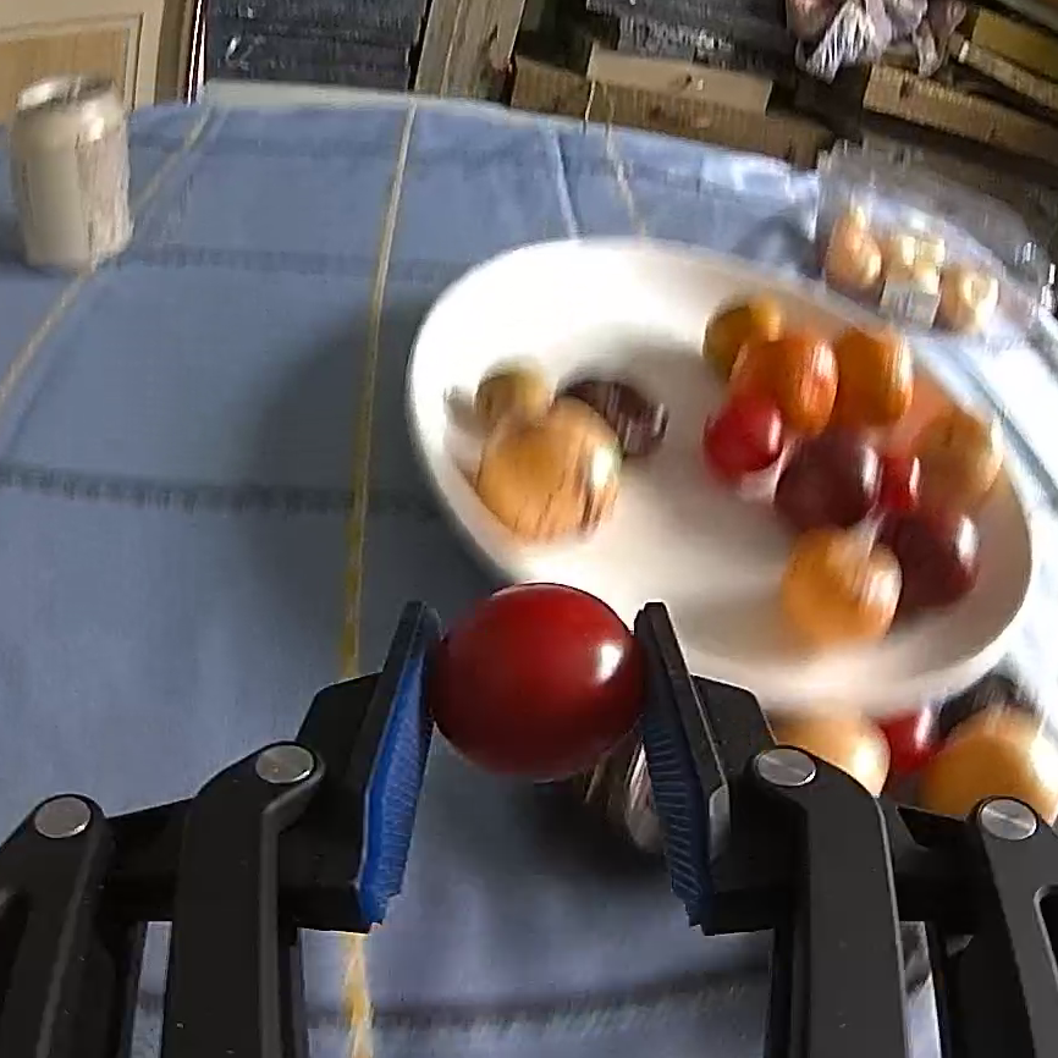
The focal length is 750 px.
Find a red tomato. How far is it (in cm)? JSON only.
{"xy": [536, 679], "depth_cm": 10.2}
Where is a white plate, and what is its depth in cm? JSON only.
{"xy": [578, 310], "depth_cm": 34.2}
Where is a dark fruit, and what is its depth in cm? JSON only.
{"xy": [828, 486], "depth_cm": 25.1}
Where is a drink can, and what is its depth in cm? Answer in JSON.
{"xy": [69, 122], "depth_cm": 28.3}
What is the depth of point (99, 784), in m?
0.160
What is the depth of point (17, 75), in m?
0.940
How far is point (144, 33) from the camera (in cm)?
97.2
